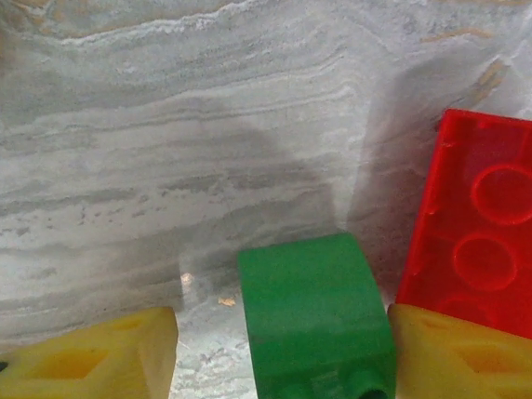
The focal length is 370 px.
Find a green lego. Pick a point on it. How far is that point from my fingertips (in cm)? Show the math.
Where the fingertips would meet: at (279, 325), depth ≈ 9.3 cm
Green lego: at (318, 326), depth ≈ 8.0 cm
Forward = object depth - fingertip depth = 8.0 - 9.3 = -1.3 cm
Right of the fingertips ≈ 0.8 cm
Down from the fingertips ≈ -0.5 cm
Total distance = sqrt(forward^2 + right^2 + down^2) = sqrt((-1.3)^2 + 0.8^2 + (-0.5)^2) = 1.6 cm
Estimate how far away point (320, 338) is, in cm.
7.9
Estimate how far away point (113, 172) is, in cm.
8.7
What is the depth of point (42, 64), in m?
0.08
